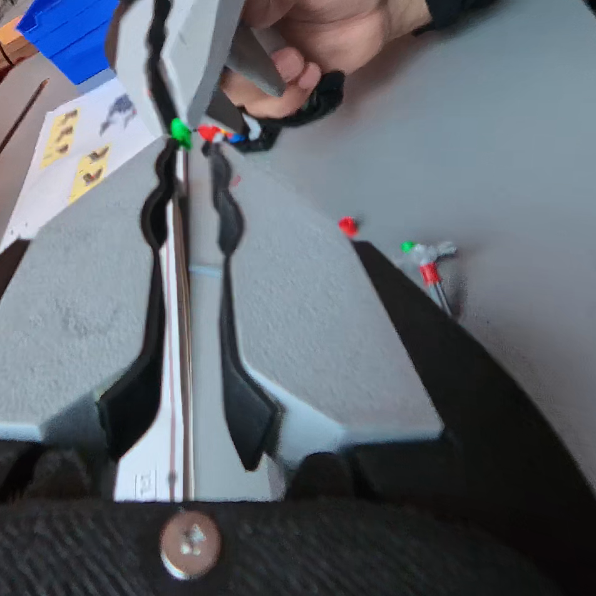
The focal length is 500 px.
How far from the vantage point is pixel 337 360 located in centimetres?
7.9

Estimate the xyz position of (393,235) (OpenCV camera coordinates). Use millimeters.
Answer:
(44, -33, 257)

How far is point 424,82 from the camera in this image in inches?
12.16

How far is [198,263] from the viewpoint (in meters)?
0.301

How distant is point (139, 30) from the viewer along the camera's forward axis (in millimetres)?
179

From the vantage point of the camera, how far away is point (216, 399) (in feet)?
0.810

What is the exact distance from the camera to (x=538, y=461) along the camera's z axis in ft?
0.240

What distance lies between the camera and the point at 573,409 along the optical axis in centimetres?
19.5

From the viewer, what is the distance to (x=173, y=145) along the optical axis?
0.390 feet

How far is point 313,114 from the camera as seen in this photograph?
0.268m
